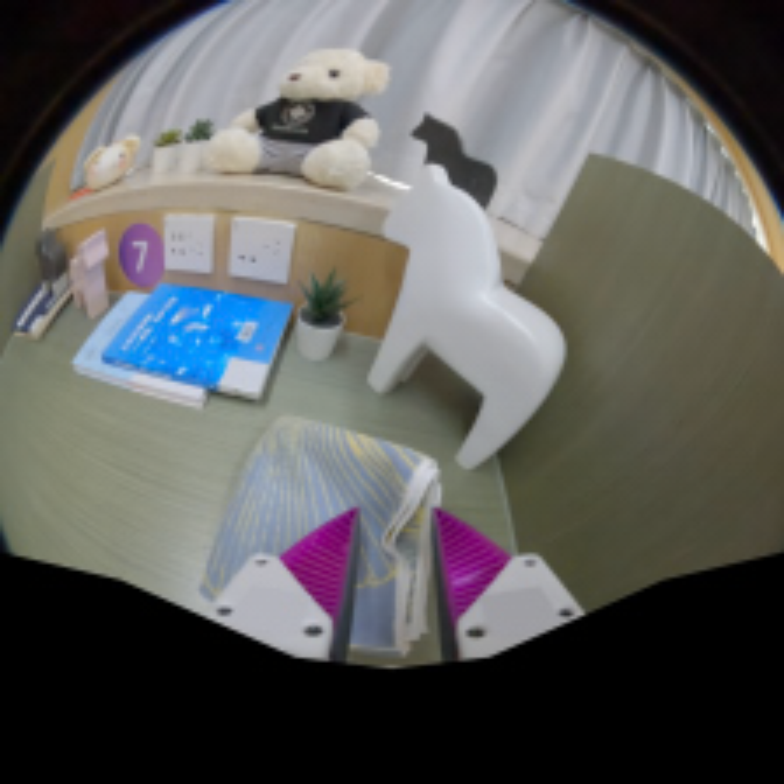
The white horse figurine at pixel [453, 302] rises 25 centimeters from the table.
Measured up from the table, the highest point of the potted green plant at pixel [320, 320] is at 10 centimeters.
